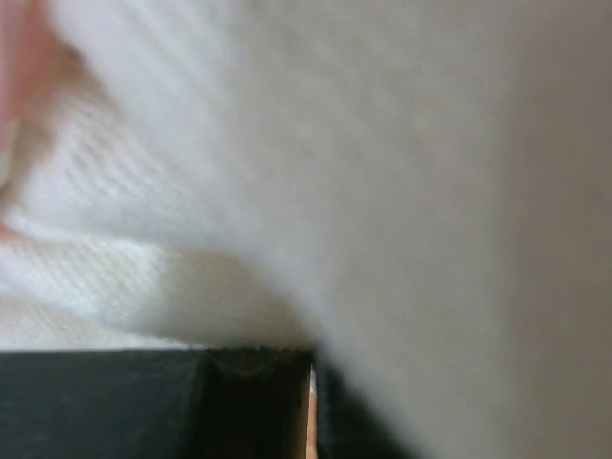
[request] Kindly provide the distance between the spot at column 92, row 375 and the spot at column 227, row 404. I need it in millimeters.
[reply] 16 mm.
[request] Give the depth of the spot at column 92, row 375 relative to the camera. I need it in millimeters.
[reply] 34 mm.
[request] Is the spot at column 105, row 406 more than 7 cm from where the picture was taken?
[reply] No.
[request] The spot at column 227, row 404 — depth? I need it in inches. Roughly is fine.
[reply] 2 in.
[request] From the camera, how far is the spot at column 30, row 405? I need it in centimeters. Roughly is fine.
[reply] 3 cm.
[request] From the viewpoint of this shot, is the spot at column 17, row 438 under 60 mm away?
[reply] Yes.
